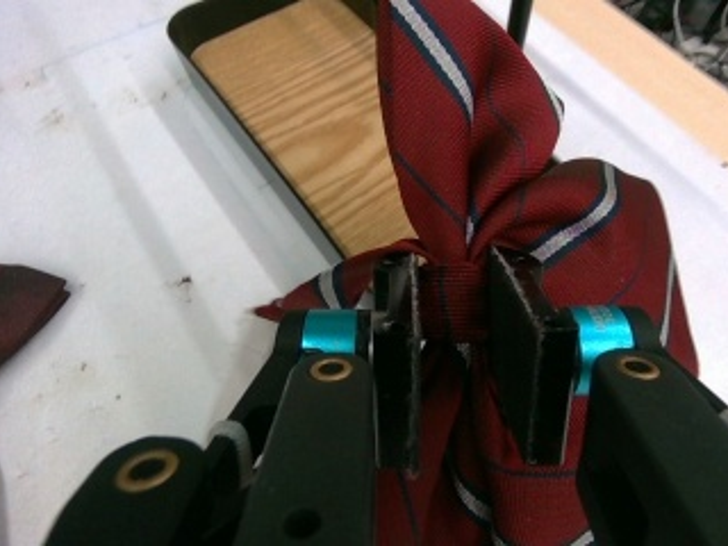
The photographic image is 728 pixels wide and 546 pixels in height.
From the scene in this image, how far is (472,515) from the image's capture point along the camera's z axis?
0.086 meters

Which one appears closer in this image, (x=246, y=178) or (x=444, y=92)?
(x=444, y=92)

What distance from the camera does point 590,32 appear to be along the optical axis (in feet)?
0.985

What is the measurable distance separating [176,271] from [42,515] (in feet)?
0.324

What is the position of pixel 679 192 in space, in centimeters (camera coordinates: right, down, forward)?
(15.1, -3.9, 22.5)

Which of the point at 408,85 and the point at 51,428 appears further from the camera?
the point at 51,428

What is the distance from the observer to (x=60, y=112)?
0.268m

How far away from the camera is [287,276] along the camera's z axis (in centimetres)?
21.6

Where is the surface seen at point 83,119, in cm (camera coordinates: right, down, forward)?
(-14.4, -7.9, 26.5)

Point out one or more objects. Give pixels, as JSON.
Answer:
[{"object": "red striped bow tie", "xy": [467, 149]}]

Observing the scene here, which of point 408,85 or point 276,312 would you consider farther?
point 276,312

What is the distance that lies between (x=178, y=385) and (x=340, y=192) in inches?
4.09

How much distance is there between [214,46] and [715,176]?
10.46 inches

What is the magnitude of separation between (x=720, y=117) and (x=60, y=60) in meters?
0.374

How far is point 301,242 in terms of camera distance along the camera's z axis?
0.224 m

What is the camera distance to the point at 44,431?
19.3cm

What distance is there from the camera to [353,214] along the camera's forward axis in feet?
0.714

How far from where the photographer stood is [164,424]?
0.627 feet
